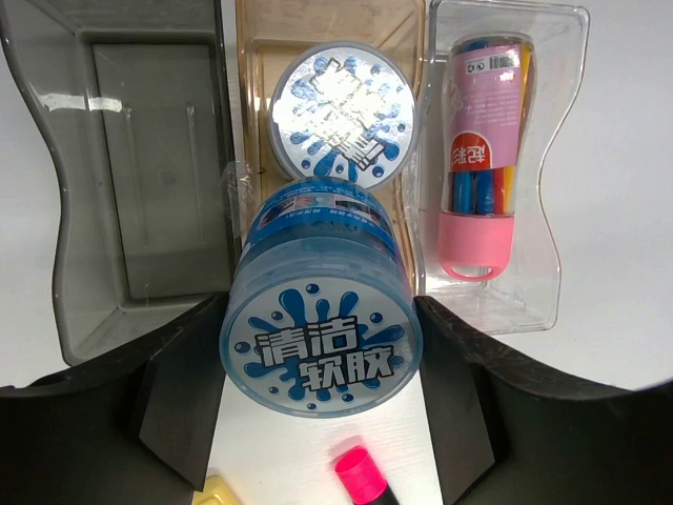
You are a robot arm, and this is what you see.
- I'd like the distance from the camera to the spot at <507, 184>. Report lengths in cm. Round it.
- 23 centimeters
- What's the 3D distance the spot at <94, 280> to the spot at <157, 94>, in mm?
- 104 millimeters
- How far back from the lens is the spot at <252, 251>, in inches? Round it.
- 5 inches
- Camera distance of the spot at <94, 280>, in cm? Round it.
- 21 centimeters
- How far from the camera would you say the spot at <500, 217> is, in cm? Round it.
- 23 centimeters
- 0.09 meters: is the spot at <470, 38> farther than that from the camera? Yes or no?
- Yes
